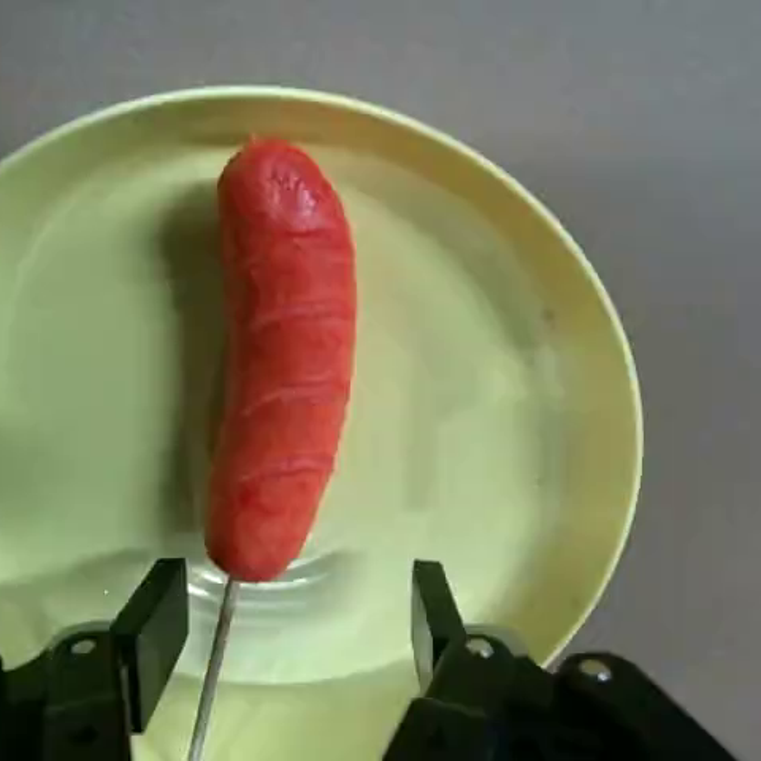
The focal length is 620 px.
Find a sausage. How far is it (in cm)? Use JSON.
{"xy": [287, 238], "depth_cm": 12.1}
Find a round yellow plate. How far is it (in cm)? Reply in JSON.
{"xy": [40, 376], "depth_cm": 14.8}
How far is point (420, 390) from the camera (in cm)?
15.9
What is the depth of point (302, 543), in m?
0.14
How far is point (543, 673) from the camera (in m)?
0.11
